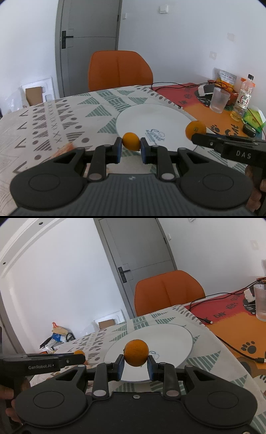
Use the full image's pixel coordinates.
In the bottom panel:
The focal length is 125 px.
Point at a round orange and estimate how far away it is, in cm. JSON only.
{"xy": [136, 354], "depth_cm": 13.1}
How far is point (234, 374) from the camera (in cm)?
15.0
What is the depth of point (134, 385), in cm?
22.6
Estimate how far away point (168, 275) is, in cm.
80.0
